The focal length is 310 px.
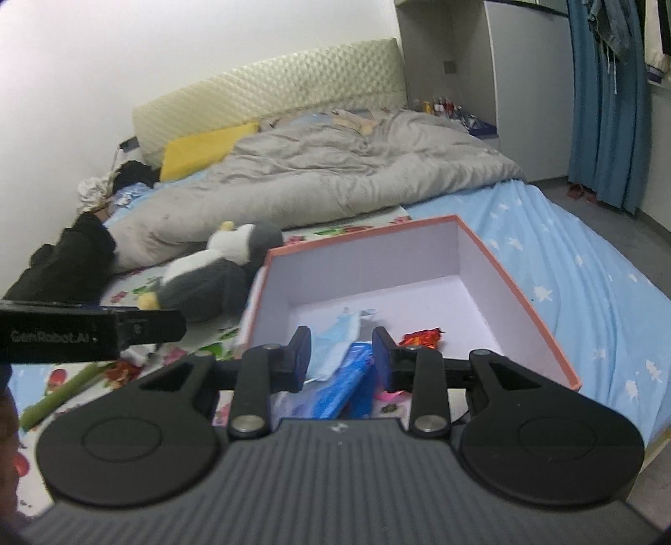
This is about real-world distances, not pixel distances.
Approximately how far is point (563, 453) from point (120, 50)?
2.548 m

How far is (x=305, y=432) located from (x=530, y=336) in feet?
1.011

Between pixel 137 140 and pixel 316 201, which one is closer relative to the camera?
pixel 316 201

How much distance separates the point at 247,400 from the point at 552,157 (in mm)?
2380

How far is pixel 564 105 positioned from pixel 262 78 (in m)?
2.024

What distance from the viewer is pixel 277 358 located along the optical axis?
0.310 feet

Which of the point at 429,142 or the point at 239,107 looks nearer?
the point at 429,142

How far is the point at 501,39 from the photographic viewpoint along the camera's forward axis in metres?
1.274

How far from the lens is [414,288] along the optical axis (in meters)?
0.520

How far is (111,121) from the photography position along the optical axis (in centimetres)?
164.0

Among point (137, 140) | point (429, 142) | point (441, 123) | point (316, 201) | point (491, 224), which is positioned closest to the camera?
point (491, 224)

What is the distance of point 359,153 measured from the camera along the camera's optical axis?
0.957m

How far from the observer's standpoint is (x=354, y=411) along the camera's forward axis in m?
0.303

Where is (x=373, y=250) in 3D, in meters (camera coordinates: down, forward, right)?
(-0.012, 0.495, 0.052)

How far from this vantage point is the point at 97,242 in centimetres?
66.1

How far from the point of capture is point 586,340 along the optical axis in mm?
329

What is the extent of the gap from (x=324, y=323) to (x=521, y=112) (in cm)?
185.6

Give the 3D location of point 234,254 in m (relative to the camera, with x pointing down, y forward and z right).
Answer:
(-0.007, 0.549, -0.195)

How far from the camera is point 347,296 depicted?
1.765 ft

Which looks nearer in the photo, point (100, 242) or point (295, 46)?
point (100, 242)

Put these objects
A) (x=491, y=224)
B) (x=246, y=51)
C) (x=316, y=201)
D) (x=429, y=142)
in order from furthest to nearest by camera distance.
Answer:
(x=246, y=51) > (x=429, y=142) > (x=316, y=201) > (x=491, y=224)

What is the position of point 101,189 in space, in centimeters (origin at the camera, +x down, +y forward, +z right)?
(-44.6, 155.1, -155.6)

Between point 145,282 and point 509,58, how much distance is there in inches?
80.51
